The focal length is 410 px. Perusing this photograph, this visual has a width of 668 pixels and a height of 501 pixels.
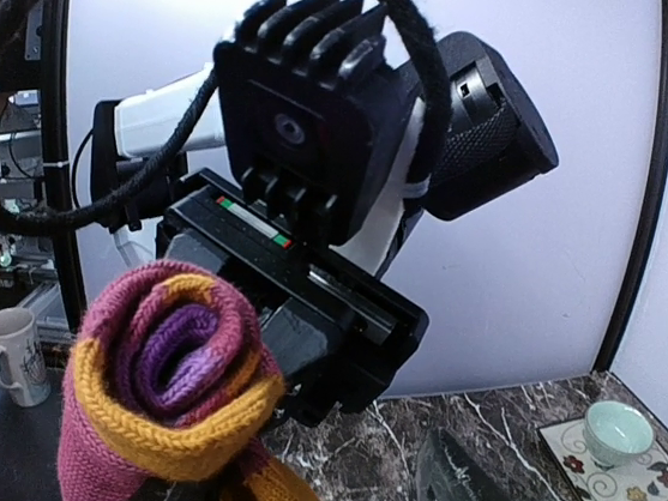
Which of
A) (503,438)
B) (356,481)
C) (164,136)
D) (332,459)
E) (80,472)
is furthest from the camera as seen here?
(503,438)

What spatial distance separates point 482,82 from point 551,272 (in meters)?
0.62

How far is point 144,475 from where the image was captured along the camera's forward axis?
62mm

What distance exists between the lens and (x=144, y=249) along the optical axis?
13.79 inches

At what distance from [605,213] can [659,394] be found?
1.192ft

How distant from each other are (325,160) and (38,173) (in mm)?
762

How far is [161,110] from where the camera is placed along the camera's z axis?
286 millimetres

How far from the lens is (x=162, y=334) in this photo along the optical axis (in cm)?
6.9

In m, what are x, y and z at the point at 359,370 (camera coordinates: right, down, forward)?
(0.008, 0.039, 0.130)

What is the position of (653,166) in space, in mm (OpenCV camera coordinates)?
(607, -155, 608)

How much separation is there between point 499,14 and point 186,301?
619 millimetres

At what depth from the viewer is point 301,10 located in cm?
6.2

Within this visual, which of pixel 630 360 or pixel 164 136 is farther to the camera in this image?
pixel 630 360

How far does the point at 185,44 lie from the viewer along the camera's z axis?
1.542 feet

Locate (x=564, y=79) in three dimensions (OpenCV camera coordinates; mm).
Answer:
(369, -268, 547)

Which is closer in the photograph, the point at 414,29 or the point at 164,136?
the point at 414,29

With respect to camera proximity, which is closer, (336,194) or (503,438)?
(336,194)

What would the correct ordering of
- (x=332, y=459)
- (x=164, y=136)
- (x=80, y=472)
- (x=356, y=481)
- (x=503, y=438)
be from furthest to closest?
(x=503, y=438), (x=332, y=459), (x=356, y=481), (x=164, y=136), (x=80, y=472)

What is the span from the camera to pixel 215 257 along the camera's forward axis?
0.383 feet

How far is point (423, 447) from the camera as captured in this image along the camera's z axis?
1.755 ft

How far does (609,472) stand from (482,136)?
591mm

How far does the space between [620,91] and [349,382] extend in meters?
0.73

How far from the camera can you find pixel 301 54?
0.196 feet
